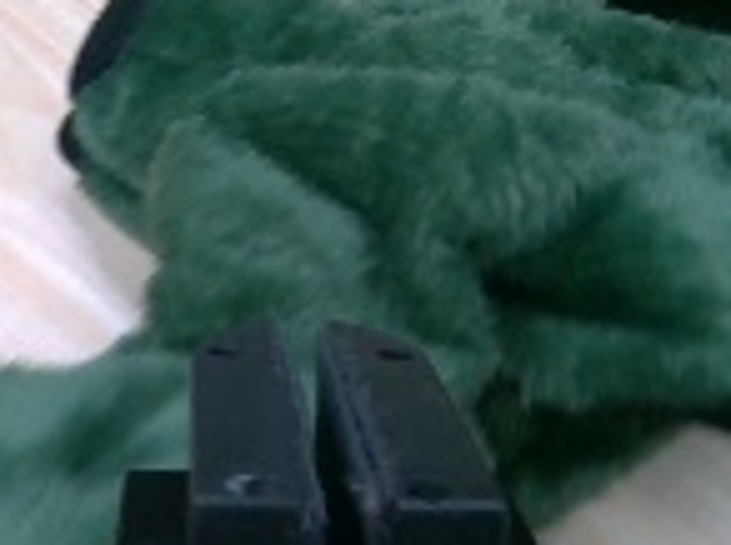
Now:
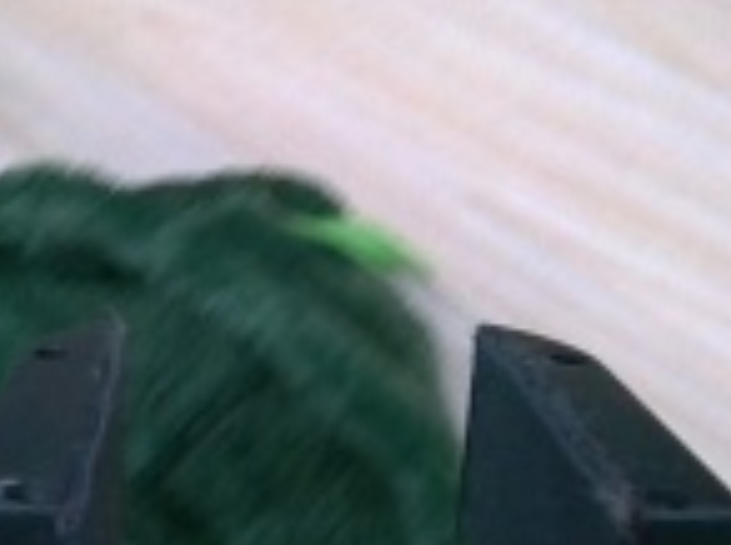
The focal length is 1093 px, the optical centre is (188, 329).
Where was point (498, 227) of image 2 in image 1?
out of view
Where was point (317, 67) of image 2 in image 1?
out of view
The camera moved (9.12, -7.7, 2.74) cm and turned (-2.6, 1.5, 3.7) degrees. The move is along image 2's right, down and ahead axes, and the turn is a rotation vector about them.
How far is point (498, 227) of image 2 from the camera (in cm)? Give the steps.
Match in image 1: out of view, so can't triangulate
Estimated depth ~ 23.1 cm
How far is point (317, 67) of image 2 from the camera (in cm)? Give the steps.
Match in image 1: out of view, so can't triangulate
Estimated depth ~ 26.3 cm
